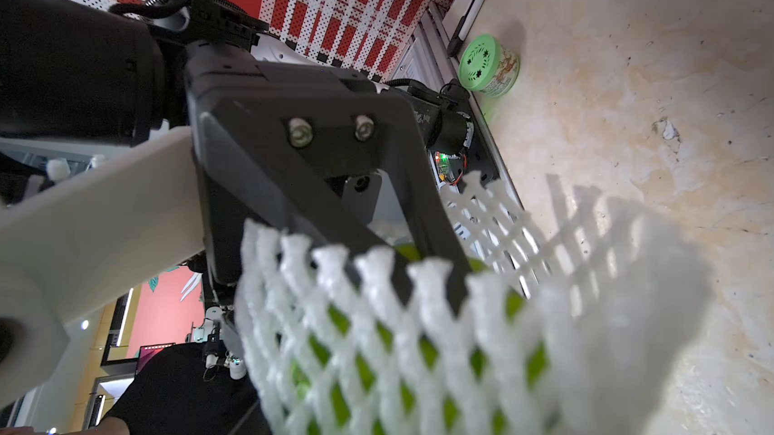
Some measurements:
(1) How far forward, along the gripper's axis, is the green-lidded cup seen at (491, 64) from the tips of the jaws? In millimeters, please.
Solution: About 361 mm.
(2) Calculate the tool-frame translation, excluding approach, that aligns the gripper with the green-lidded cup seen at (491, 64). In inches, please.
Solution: 4.3 in to the right and 2.5 in up.
